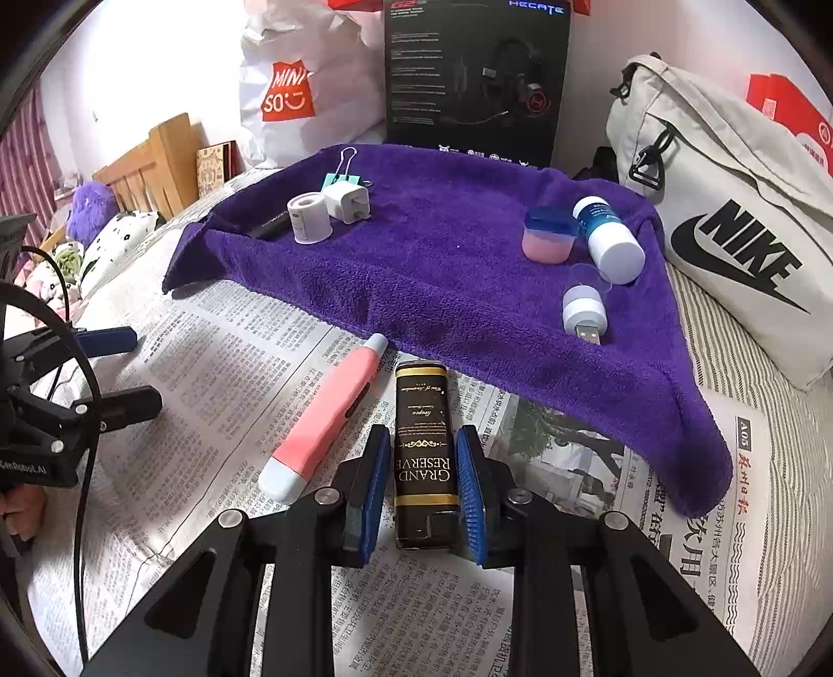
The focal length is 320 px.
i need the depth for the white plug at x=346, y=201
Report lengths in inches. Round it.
I'd estimate 9in.
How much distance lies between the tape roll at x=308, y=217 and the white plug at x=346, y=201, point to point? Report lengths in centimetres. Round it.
About 3cm, straight-line.
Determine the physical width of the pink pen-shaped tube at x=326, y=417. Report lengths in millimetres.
Roughly 17mm.
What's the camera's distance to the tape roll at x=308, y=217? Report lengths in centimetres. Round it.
The depth is 20cm.
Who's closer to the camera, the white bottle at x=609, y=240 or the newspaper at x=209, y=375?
Going with the newspaper.
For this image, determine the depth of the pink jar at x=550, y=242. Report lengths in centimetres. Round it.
The depth is 19cm.
